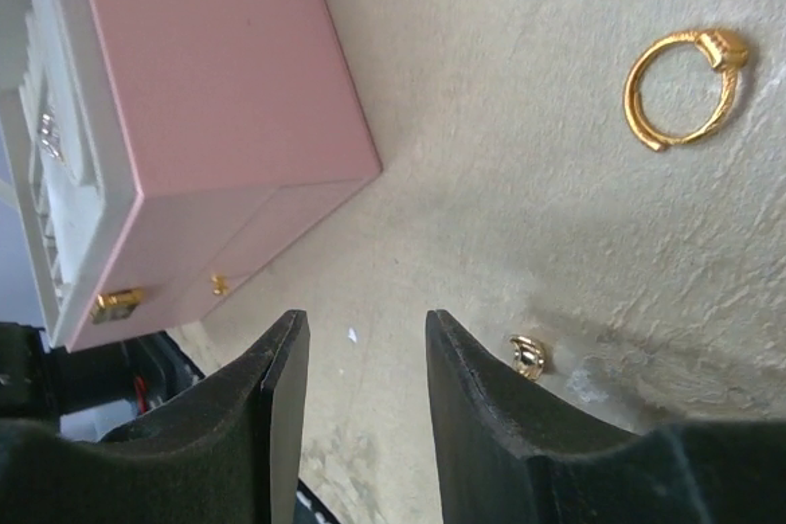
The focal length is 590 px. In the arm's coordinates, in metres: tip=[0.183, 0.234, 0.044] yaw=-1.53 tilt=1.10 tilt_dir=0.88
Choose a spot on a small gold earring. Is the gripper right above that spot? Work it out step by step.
Small gold earring: pixel (527, 356)
Where the gripper would land: (471, 294)
Error right in the image ~ 0.022 m
Error up in the image ~ -0.011 m
Image right, in the arm's axes = (cos(yaw), sin(yaw)) = (cos(-1.53), sin(-1.53)) = (0.041, -0.999)
Image up, in the arm's axes = (-sin(yaw), cos(yaw)) = (0.999, 0.041)
Move = error right * image right + error up * image up = 0.022 * (0.041, -0.999) + (-0.011) * (0.999, 0.041) = (-0.010, -0.022) m
Goal = tip + move = (0.183, 0.234) + (-0.010, -0.022) = (0.173, 0.212) m
Distance to move = sqrt((-0.010)**2 + (-0.022)**2) = 0.024 m
Lined up (within 0.02 m)? 0.024 >= 0.02, so no
